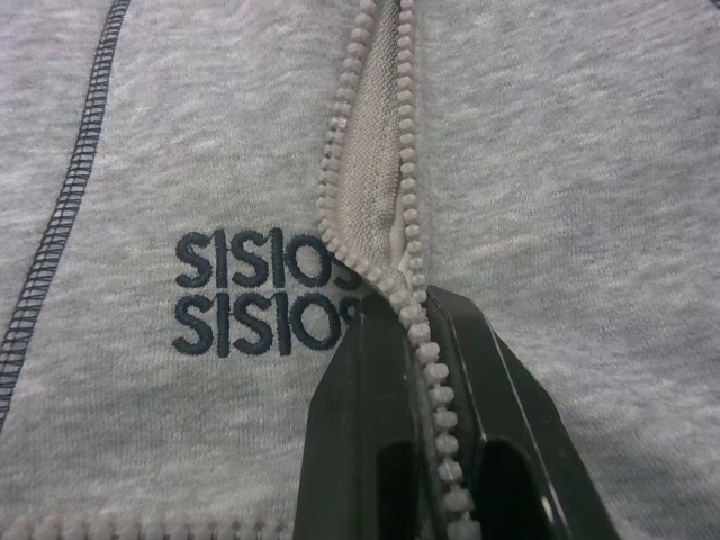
> depth from camera for the point at x=691, y=344
8.9 centimeters
> Please report the distance between the lens and the point at x=509, y=215.
10.4 centimeters
> From this vantage point, how far off is the dark navy logo at x=264, y=295?
9.8 centimeters
> What's the range from the camera to the point at x=505, y=120?
11.6 centimeters
